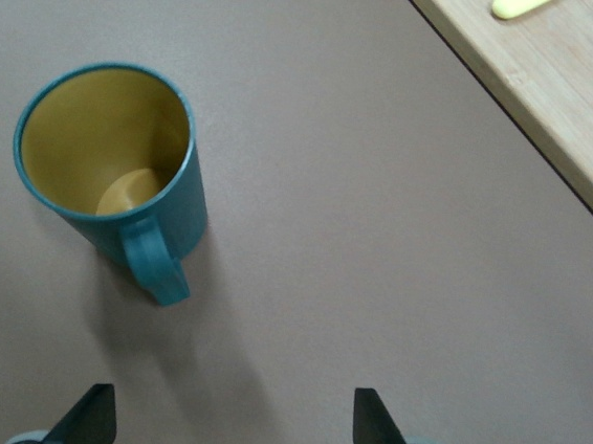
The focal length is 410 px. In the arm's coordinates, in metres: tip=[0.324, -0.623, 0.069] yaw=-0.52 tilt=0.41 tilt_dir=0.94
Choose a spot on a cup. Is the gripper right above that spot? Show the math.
Cup: at (105, 151)
Where the gripper would land: (238, 403)
Error right in the picture ≈ -0.080 m
Error up in the picture ≈ 0.146 m
Picture right, in the arm's axes = (cos(yaw), sin(yaw)) = (cos(-0.52), sin(-0.52)) = (0.868, -0.497)
Picture up, in the arm's axes = (-sin(yaw), cos(yaw)) = (0.497, 0.868)
Move = error right × picture right + error up × picture up = -0.080 × (0.868, -0.497) + 0.146 × (0.497, 0.868) = (0.003, 0.166) m
Goal = tip + move = (0.324, -0.623) + (0.003, 0.166) = (0.327, -0.457) m
Length of the move = √(0.003² + 0.166²) = 0.166 m
Lined up (within 0.02 m)? 0.166 ≥ 0.02, so no
